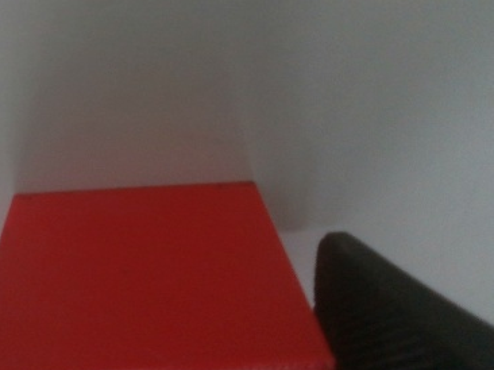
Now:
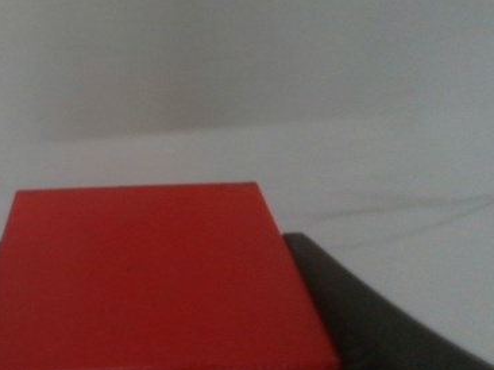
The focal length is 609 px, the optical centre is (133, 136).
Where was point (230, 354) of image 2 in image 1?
on the gripper
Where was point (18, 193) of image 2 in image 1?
moved
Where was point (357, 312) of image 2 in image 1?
on the gripper
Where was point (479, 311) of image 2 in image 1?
out of view
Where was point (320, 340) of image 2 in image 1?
on the gripper
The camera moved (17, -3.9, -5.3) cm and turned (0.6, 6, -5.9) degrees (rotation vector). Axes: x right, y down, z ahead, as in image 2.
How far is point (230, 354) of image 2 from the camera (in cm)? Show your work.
In image 1: it moves with the camera, so can't triangulate
Depth by eye ≈ 8.3 cm
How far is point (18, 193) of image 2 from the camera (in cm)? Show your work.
In image 1: it moved, so can't triangulate
Depth by eye ≈ 13.1 cm
